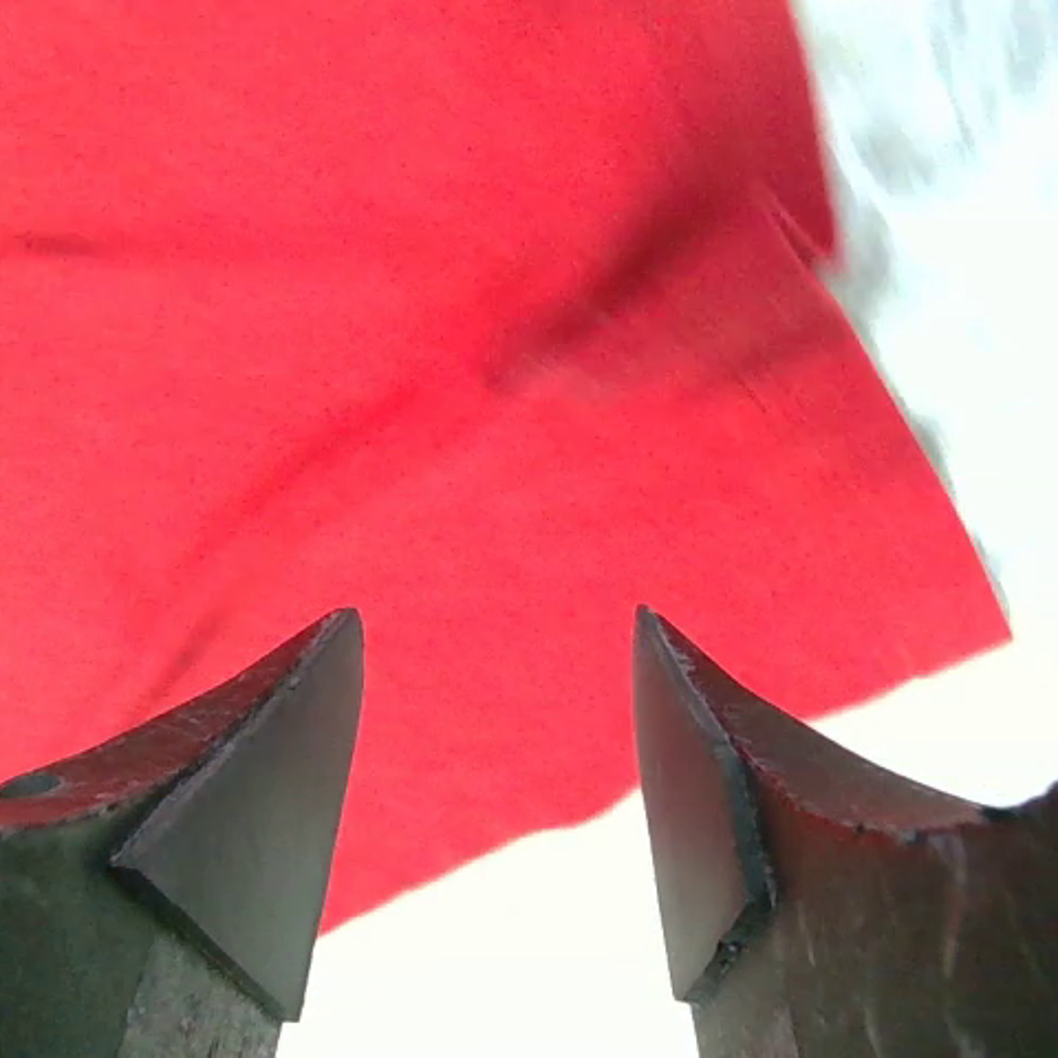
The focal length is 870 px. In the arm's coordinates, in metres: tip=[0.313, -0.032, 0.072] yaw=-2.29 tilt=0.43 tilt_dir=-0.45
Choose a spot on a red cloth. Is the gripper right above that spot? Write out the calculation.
Red cloth: pixel (230, 320)
Going straight down, the gripper lands at: (538, 482)
Offset right in the image ≈ -0.071 m
Offset up in the image ≈ 0.037 m
Image right, in the arm's axes = (cos(yaw), sin(yaw)) = (cos(-2.29), sin(-2.29)) = (-0.659, -0.752)
Image up, in the arm's axes = (-sin(yaw), cos(yaw)) = (0.752, -0.659)
Move = offset right * image right + offset up * image up = -0.071 * (-0.659, -0.752) + 0.037 * (0.752, -0.659) = (0.075, 0.029) m
New position = tip + move = (0.313, -0.032) + (0.075, 0.029) = (0.388, -0.003) m
Distance to move = sqrt(0.075^2 + 0.029^2) = 0.080 m
Lined up (within 0.02 m)? 0.080 >= 0.02, so no
